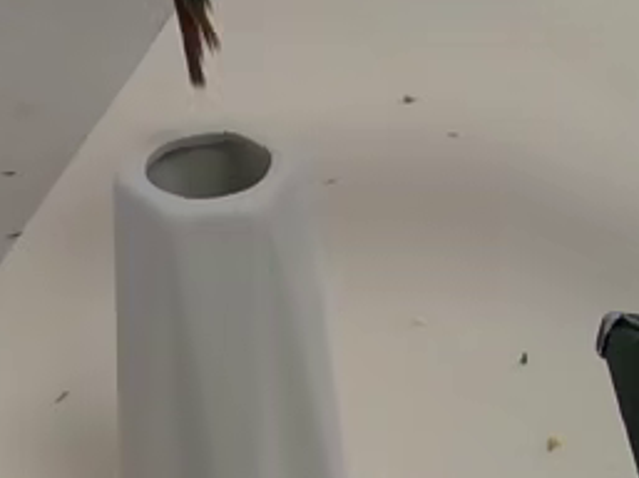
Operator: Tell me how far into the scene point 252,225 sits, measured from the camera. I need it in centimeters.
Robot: 22.2 cm
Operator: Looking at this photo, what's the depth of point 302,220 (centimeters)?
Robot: 23.4 cm
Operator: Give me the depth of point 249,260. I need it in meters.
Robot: 0.225 m
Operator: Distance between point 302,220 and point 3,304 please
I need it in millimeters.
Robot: 219 mm
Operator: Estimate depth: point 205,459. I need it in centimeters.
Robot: 24.5 cm
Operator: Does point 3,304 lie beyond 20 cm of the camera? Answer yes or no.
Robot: yes
